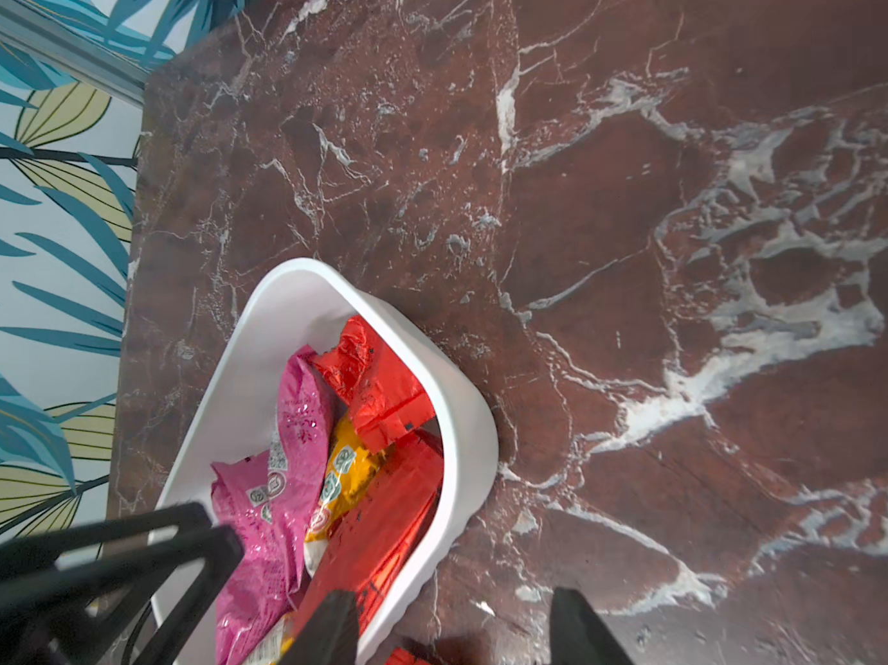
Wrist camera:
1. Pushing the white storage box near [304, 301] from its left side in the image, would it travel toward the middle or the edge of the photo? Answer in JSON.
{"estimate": "the middle"}
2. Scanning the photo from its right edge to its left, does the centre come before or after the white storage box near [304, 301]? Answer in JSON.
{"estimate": "before"}
